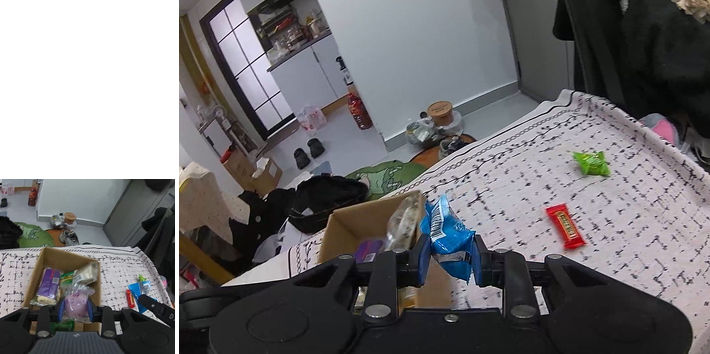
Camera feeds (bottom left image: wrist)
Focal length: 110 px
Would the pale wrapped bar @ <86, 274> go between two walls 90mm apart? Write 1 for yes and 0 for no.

1

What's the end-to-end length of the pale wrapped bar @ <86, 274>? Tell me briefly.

That's around 69mm.

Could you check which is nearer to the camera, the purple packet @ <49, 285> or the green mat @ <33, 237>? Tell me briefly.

The purple packet is closer to the camera.

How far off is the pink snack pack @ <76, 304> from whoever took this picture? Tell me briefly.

Maybe 133mm.

